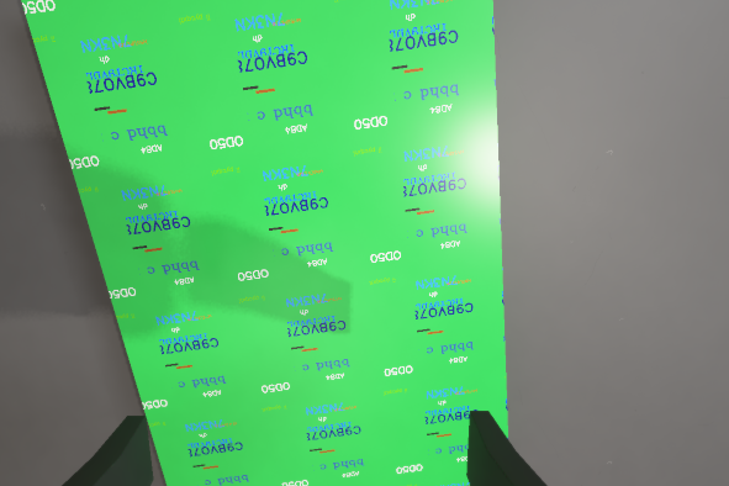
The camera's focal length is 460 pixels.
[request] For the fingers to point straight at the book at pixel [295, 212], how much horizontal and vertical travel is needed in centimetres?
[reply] Left: 0.9 cm, then up: 5.5 cm
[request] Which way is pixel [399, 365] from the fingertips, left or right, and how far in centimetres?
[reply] Right: 3.7 cm
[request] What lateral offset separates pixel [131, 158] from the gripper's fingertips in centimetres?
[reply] Left: 7.2 cm
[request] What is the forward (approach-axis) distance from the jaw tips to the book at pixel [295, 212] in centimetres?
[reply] 6.6 cm
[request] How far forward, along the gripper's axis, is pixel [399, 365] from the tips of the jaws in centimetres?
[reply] 7.3 cm
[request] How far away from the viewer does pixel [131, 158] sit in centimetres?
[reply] 18.2 cm
